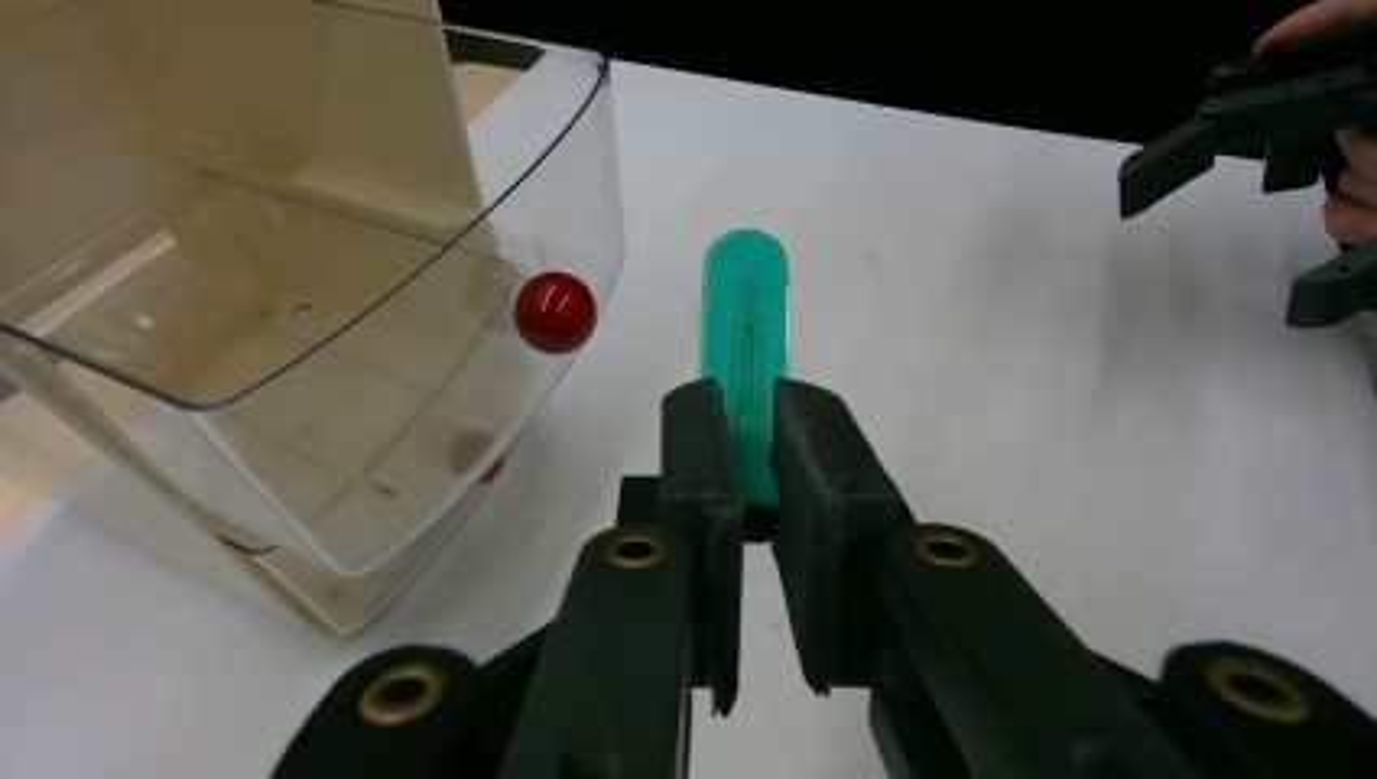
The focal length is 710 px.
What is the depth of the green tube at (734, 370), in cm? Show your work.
Real size ≈ 1.4 cm
Opposite edges: (703, 370), (787, 370)
Size in pixels = 787 − 703 = 84 px
Distance = focal length × real size ÷ size in pixels = 710 × 1.4 ÷ 84 = 11.8 cm
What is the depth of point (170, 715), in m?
0.238
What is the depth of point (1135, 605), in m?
0.253
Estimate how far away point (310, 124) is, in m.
0.231
